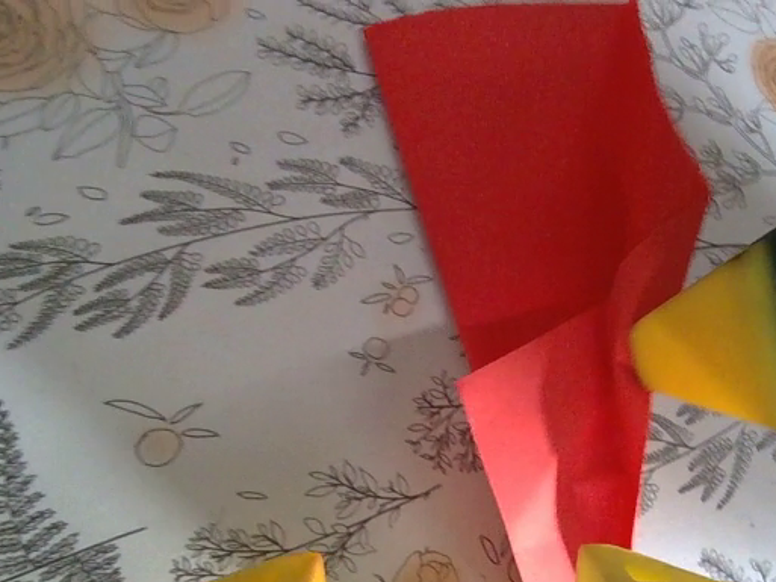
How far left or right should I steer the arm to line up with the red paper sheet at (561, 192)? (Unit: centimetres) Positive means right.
3.3
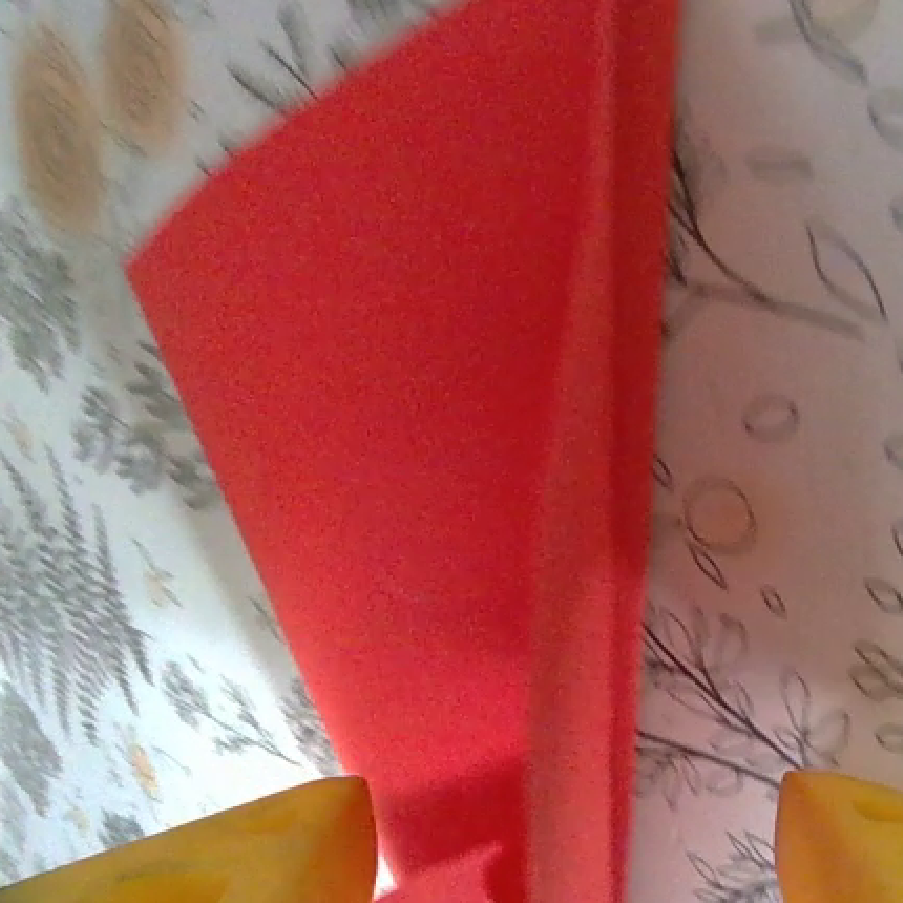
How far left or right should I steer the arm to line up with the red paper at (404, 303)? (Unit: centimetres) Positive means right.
-2.4
